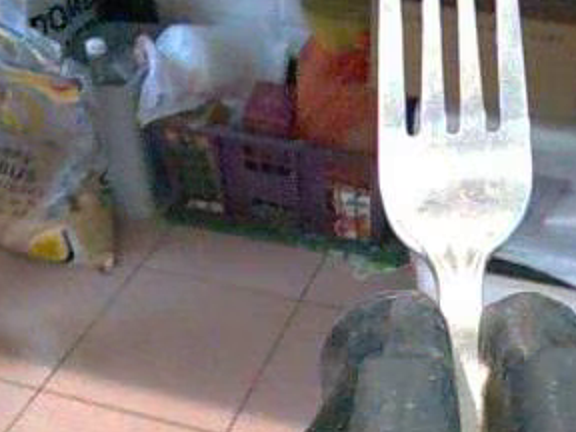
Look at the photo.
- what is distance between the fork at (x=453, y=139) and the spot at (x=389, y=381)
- 6.1 cm
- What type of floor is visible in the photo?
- A pinkish-beige tiled floor.
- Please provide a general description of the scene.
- A metal fork is held upright between two dark gripper fingers on the right side of the view. Behind it, a dark purple crate containing assorted items stands on a tiled floor. Plastic bags and a pale, bottle-like object are visible to the left of the crate.
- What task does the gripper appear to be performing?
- Holding up a fork.
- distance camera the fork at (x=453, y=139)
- 12.4 cm
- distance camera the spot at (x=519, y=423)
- 6.6 cm
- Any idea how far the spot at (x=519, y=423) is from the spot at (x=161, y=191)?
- 137.2 cm
